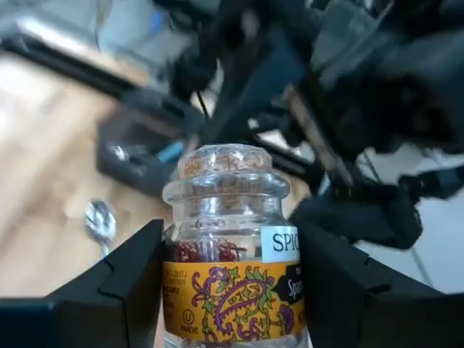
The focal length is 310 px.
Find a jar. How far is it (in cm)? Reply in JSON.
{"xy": [233, 283], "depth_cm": 7.6}
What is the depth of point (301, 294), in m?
0.084
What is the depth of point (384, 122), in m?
0.180
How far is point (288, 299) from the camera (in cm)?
7.9
